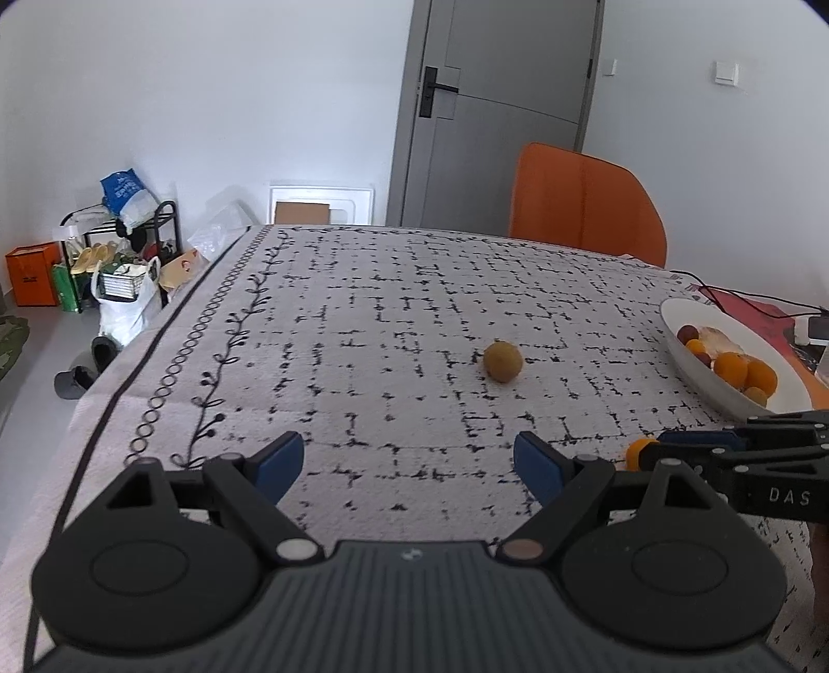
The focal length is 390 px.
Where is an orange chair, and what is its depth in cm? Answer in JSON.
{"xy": [586, 202], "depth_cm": 79.1}
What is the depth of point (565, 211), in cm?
76.2
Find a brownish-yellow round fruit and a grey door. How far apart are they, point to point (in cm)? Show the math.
Brownish-yellow round fruit: pixel (503, 361), depth ~ 24.8 cm
Grey door: pixel (508, 108), depth ~ 141.6 cm
Offset in the image plane ~ 110.4 cm
Depth offset = 141.6 - 24.8 = 116.8 cm
Straight-line distance = sqrt(offset in the image plane**2 + depth offset**2) = sqrt(110.4**2 + 116.8**2) = 160.7 cm
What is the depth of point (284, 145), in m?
1.41
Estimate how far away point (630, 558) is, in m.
0.05
